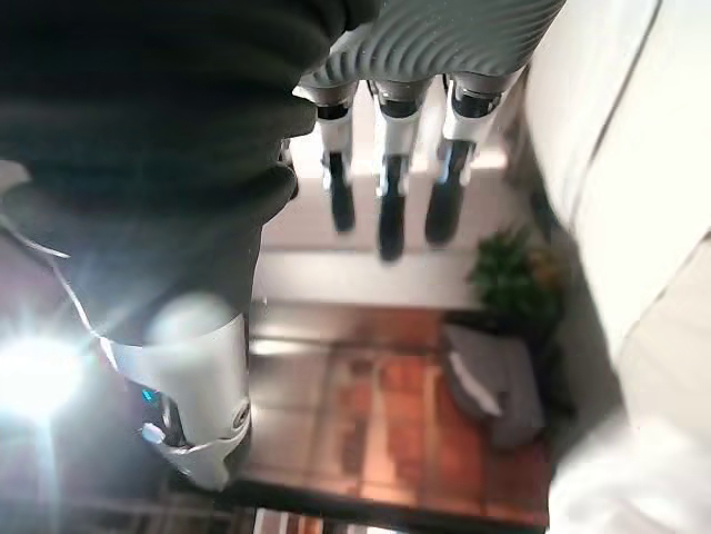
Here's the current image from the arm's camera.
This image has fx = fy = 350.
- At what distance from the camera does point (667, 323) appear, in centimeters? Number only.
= 62.6
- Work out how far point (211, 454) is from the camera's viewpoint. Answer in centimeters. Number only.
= 27.5
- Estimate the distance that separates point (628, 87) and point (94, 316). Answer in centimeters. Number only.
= 101.2
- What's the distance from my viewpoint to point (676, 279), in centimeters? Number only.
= 60.1
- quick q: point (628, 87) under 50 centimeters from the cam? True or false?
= False
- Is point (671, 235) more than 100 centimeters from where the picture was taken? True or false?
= False
